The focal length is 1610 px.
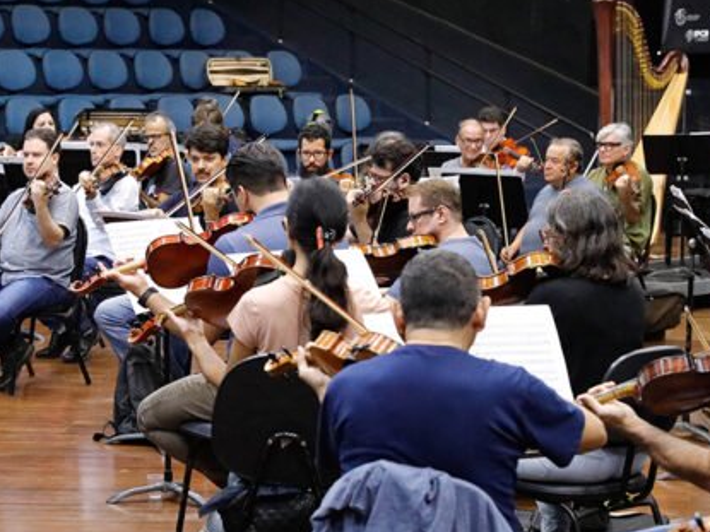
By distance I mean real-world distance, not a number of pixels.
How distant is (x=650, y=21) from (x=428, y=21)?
2105 millimetres

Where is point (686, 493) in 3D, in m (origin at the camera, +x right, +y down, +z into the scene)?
(1.29, 0.88, 6.31)

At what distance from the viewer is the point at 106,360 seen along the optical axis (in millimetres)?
8958

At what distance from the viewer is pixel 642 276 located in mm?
8118

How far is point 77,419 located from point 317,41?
7.41 meters

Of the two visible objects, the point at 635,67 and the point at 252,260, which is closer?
the point at 252,260

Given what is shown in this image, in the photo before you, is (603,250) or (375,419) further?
(603,250)

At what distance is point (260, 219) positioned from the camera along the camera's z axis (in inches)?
223

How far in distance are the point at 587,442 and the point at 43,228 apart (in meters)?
4.92

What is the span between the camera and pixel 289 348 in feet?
14.9

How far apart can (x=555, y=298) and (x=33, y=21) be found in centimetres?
876

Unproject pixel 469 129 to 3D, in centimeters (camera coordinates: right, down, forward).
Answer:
(62, -75, 885)

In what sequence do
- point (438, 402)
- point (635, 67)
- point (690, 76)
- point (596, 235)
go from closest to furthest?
point (438, 402) < point (596, 235) < point (635, 67) < point (690, 76)

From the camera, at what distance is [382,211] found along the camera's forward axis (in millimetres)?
7499

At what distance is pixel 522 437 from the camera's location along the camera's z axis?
3.29 meters

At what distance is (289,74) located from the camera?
13.5 m

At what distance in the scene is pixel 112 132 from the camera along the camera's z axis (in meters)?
8.66

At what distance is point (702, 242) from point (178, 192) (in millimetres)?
3367

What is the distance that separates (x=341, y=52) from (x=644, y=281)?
6306 millimetres

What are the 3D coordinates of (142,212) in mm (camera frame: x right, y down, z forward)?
(-1038, -260, 7844)

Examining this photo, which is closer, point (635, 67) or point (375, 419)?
point (375, 419)

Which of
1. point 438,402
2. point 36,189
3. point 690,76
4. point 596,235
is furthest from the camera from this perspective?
point 690,76

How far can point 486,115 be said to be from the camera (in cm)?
1017
